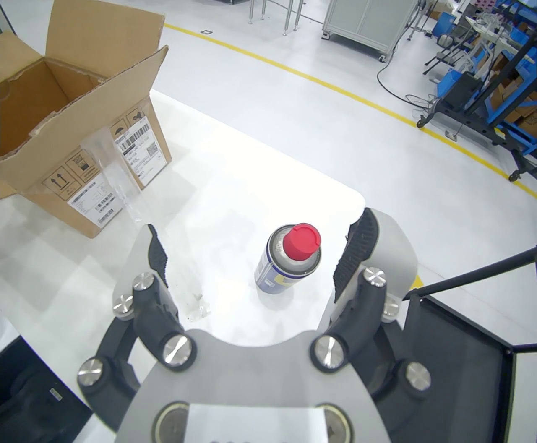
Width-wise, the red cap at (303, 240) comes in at 4.1cm.
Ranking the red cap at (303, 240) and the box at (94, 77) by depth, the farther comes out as the box.
